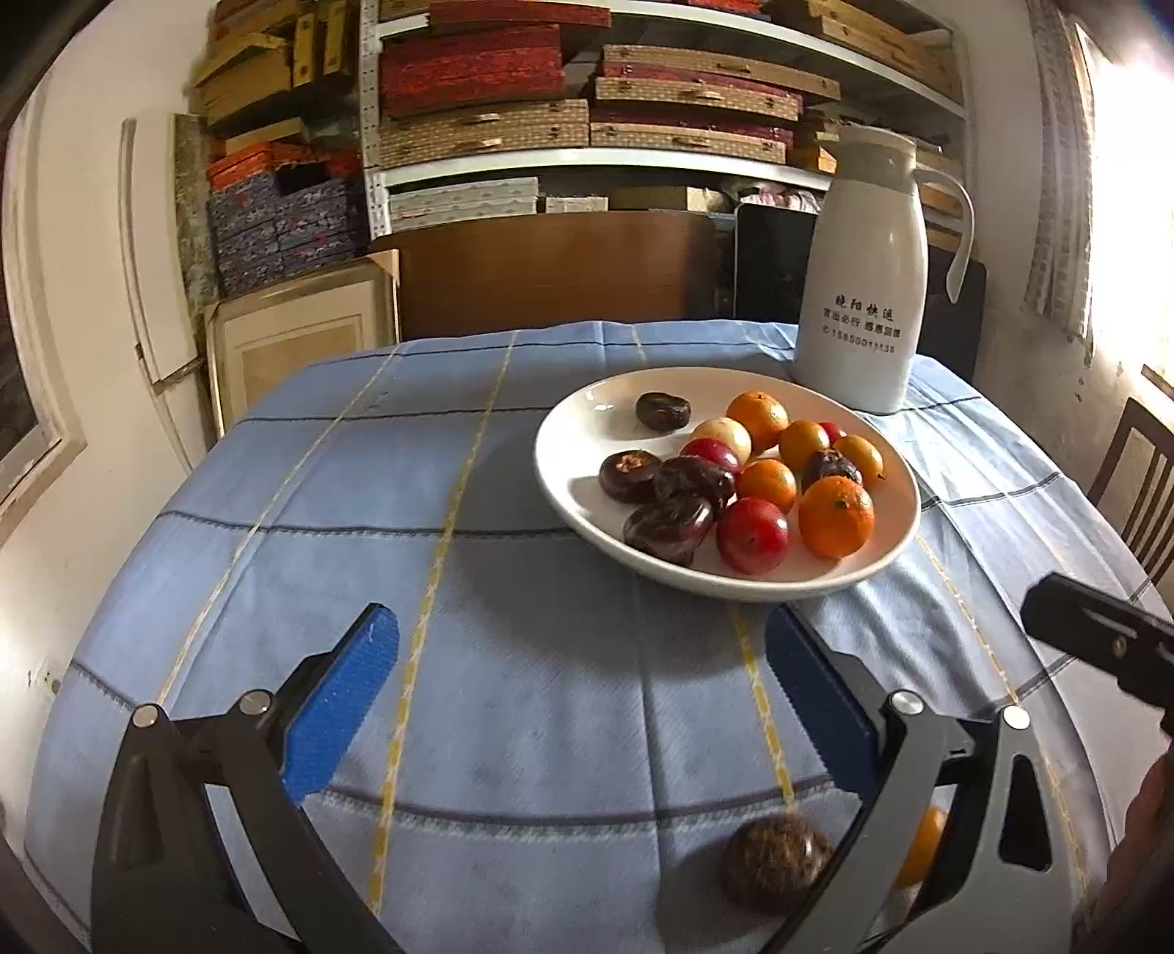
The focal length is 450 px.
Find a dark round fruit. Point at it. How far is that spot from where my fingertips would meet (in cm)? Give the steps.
Where the fingertips would meet: pixel (579, 601), depth ≈ 13.1 cm
Dark round fruit: pixel (629, 472), depth ≈ 26.6 cm
Forward = object depth - fingertip depth = 26.6 - 13.1 = 13.5 cm
Right of the fingertips ≈ 2.9 cm
Down from the fingertips ≈ -4.1 cm
Distance = √(forward² + right² + down²) = √(13.5² + 2.9² + (-4.1)²) = 14.4 cm
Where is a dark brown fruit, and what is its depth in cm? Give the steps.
Location: (666, 531)
Edge pixels: (636, 510), (704, 537)
Span in the image = √((704 - 636)² + (537 - 510)²) = 73 px
Actual span ≈ 3.7 cm
Depth = focal length · actual span / span in the image = 450 · 3.7 / 73 = 22.8 cm
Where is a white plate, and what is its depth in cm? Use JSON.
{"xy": [593, 422], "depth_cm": 34.0}
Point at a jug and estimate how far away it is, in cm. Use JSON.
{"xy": [862, 310], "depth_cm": 34.7}
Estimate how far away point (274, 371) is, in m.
1.02
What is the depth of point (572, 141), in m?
0.88
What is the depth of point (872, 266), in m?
0.33
